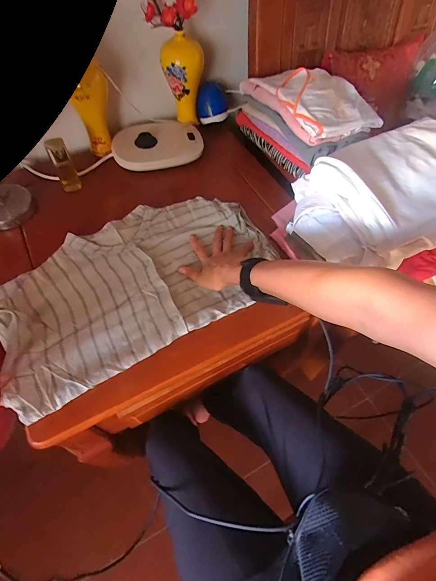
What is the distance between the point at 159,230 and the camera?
0.664 metres

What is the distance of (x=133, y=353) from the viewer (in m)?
0.517

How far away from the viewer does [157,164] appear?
787mm

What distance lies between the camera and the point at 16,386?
47.8 cm

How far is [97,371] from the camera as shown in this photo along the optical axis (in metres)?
0.500

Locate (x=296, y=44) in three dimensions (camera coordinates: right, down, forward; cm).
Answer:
(18.8, -59.1, 75.7)

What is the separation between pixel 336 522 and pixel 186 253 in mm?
481

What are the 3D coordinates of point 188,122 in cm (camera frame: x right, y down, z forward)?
(-7.6, -44.2, 82.9)

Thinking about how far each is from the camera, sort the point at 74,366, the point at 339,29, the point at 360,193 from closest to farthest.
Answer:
the point at 360,193 → the point at 74,366 → the point at 339,29

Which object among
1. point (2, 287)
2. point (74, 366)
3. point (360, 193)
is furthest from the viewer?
point (2, 287)

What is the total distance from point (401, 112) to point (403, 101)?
0.040 m

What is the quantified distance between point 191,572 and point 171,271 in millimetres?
462

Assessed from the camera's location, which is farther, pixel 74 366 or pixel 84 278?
pixel 84 278

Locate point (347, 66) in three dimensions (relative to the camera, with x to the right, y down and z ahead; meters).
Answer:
(0.328, -0.568, 0.798)

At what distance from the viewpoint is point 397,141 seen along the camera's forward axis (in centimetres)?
53.0

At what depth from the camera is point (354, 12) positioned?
764 mm

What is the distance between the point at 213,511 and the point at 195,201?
57.8cm

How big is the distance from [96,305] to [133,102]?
0.570 m

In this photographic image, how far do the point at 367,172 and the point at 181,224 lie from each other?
36.8 cm

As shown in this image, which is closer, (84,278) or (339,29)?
(84,278)

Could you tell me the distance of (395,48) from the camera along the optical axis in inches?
31.91

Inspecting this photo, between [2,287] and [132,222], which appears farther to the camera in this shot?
[132,222]

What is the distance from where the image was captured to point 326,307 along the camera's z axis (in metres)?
0.364
